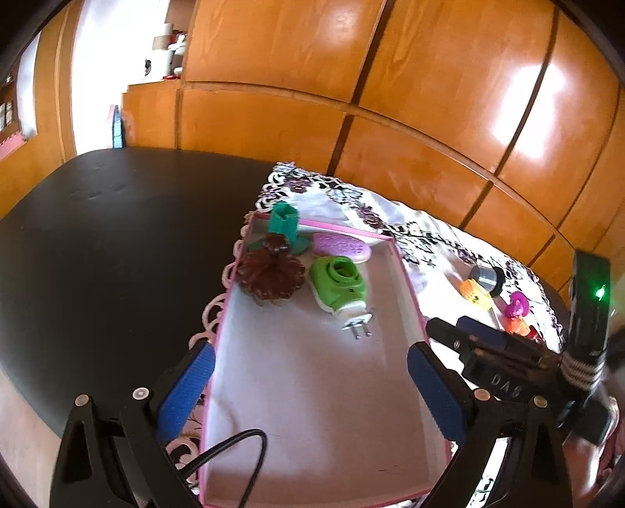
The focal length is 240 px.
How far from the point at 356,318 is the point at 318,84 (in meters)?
0.438

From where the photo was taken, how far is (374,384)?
0.649 ft

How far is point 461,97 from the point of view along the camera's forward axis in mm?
321

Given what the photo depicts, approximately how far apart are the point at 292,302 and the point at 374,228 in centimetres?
20.8

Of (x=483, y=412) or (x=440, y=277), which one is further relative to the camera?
(x=440, y=277)

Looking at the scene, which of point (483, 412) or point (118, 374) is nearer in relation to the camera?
point (483, 412)

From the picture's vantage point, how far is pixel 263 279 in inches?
8.28

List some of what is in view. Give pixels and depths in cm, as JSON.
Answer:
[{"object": "pink-rimmed tray", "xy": [414, 309], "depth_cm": 24.0}, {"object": "purple oval case", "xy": [342, 247], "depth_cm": 27.7}, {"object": "grey cylinder", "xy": [486, 278], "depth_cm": 32.6}, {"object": "table", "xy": [109, 242], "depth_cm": 23.5}]

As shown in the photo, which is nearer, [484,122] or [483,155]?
[484,122]

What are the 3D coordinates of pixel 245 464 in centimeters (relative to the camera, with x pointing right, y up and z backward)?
(-4.8, -14.0, -12.9)

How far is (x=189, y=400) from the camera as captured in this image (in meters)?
0.076

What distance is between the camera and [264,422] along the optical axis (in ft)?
0.513

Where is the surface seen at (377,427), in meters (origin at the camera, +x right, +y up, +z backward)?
(0.058, -0.133, -0.169)

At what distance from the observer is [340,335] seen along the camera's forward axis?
22.7 cm

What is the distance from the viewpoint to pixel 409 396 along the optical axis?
19.4cm

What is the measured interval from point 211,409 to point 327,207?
32.9 centimetres

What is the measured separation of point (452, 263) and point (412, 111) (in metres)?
0.316

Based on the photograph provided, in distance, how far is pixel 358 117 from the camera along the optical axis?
0.406m
